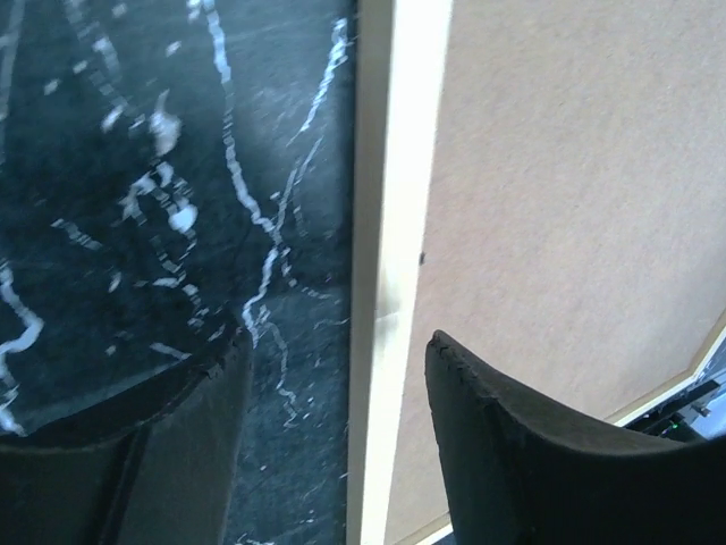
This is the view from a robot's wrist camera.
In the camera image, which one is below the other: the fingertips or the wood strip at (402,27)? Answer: The fingertips
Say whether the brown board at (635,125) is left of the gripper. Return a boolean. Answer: False
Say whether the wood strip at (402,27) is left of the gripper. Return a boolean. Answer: False
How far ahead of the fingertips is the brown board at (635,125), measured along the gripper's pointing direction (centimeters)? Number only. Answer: 8.4
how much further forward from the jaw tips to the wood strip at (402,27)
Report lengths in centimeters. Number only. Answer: 3.4
